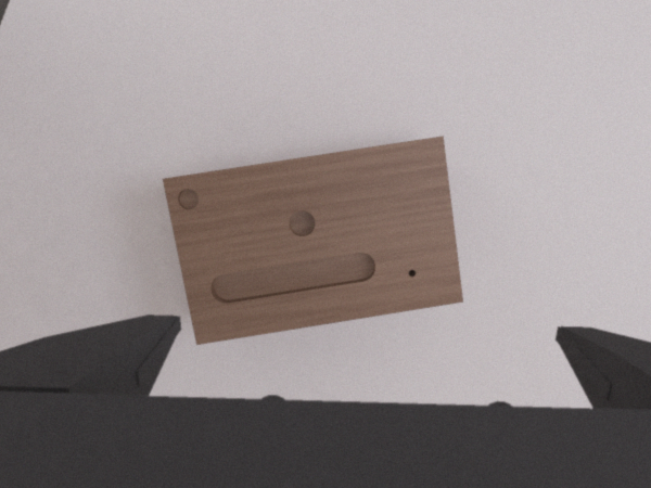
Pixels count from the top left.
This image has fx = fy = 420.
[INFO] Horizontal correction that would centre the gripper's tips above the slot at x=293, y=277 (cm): 5 centimetres
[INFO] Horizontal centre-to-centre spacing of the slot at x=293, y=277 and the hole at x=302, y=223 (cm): 4 centimetres
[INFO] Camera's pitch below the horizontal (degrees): 80°
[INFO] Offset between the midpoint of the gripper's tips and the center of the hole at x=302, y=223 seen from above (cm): 3 centimetres
